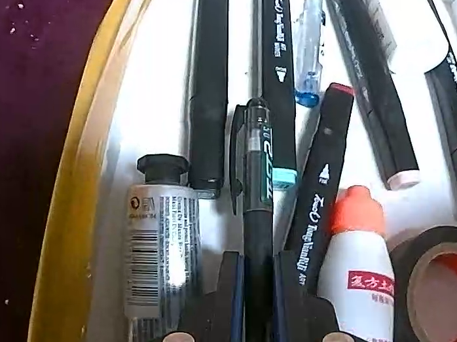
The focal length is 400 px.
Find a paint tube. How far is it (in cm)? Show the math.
Pixel: (160, 244)
Opposite edges: (126, 252), (198, 252)
Size in the image = 198 - 126 = 72 px
Actual size ≈ 2.2 cm
Distance from the camera = focal length × actual size / size in the image = 400 × 2.2 / 72 = 12.2 cm
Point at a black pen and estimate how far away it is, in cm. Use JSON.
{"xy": [257, 231], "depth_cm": 12.2}
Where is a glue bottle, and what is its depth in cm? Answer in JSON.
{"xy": [358, 270], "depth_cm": 12.1}
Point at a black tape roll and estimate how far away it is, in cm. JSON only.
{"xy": [452, 297], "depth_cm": 14.7}
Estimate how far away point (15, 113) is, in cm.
13.7
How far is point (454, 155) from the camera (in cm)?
17.4
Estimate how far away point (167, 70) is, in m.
0.150
